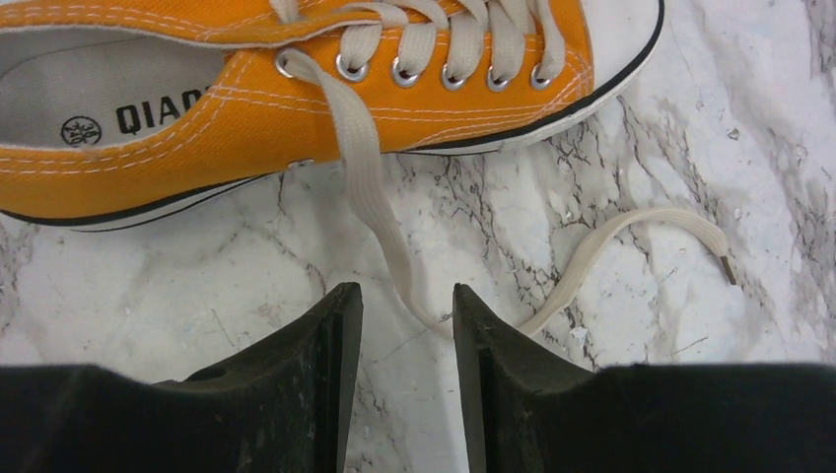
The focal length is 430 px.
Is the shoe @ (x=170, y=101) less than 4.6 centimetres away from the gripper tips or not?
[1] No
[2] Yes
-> [1]
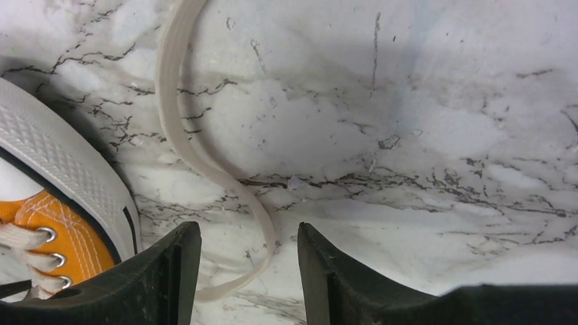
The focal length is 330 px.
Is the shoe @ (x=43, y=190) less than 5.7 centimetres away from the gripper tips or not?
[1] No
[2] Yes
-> [1]
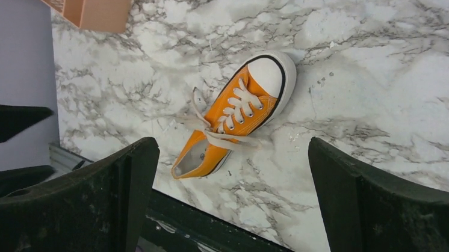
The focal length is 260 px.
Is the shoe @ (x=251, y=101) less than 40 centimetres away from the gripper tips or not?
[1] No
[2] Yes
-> [2]
